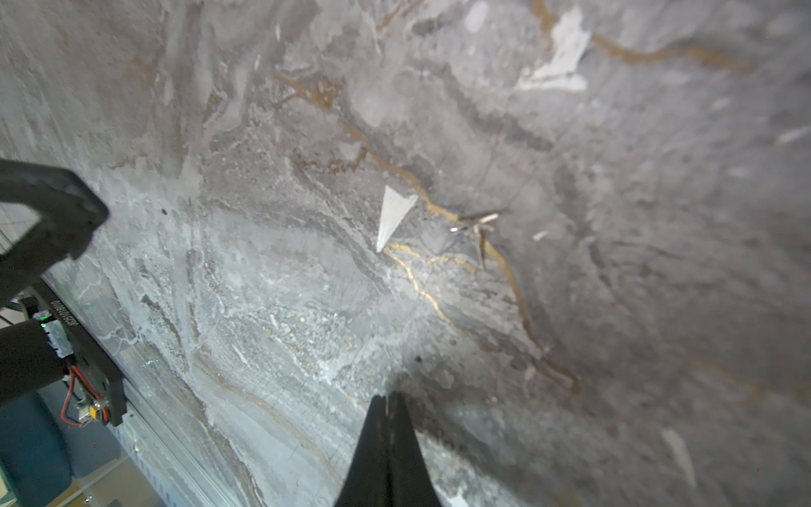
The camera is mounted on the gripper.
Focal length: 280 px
Q: Relative to the gripper, how far over to the left or right is the earrings at (476,226)? Roughly is fine. Use a full sentence.
A: Laterally, the earrings at (476,226) lie away from the gripper tips by 0.02 m to the right.
Q: To get the tool pointing straight at the white triangular fleck at (393,214), which way do I go and by how much? Roughly is fine. Use a full sentence.
A: For the TCP to aim directly at the white triangular fleck at (393,214), the required in-plane correction is 0.00 m to the right and 0.06 m up.
Q: Point the gripper at the earrings at (476,226): going by the camera picture, up or down? Use a full sentence.
A: Per the wrist feed, pointing the jaws at the earrings at (476,226) needs a move up.
